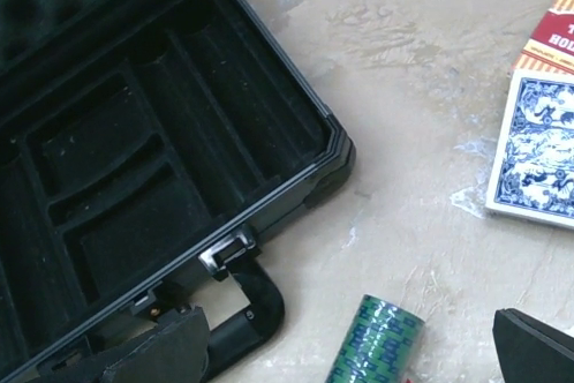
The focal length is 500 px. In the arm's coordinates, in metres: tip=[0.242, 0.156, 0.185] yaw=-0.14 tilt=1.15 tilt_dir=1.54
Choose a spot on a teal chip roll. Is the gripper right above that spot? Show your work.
Teal chip roll: pixel (364, 378)
Going straight down, the gripper lands at: (424, 364)
Gap right in the picture ≈ -0.028 m
Gap up in the picture ≈ -0.009 m
Picture right, in the arm's axes = (cos(yaw), sin(yaw)) = (cos(-0.14), sin(-0.14)) = (0.990, -0.140)
Picture up, in the arm's axes = (-sin(yaw), cos(yaw)) = (0.140, 0.990)
Move = gap right × picture right + gap up × picture up = -0.028 × (0.990, -0.140) + (-0.009) × (0.140, 0.990) = (-0.029, -0.005) m
Target = tip + move = (0.242, 0.156) + (-0.029, -0.005) = (0.213, 0.151) m
Distance to move = √((-0.029)² + (-0.005)²) = 0.029 m
Lined up (within 0.02 m)? 0.029 ≥ 0.02, so no
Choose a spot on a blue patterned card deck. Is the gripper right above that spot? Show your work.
Blue patterned card deck: pixel (564, 109)
Going straight down, the gripper lands at: (424, 364)
Gap right in the picture ≈ 0.099 m
Gap up in the picture ≈ 0.139 m
Picture right, in the arm's axes = (cos(yaw), sin(yaw)) = (cos(-0.14), sin(-0.14)) = (0.990, -0.140)
Picture up, in the arm's axes = (-sin(yaw), cos(yaw)) = (0.140, 0.990)
Move = gap right × picture right + gap up × picture up = 0.099 × (0.990, -0.140) + 0.139 × (0.140, 0.990) = (0.117, 0.124) m
Target = tip + move = (0.242, 0.156) + (0.117, 0.124) = (0.359, 0.280) m
Distance to move = √(0.117² + 0.124²) = 0.170 m
Lined up (within 0.02 m)? 0.170 ≥ 0.02, so no
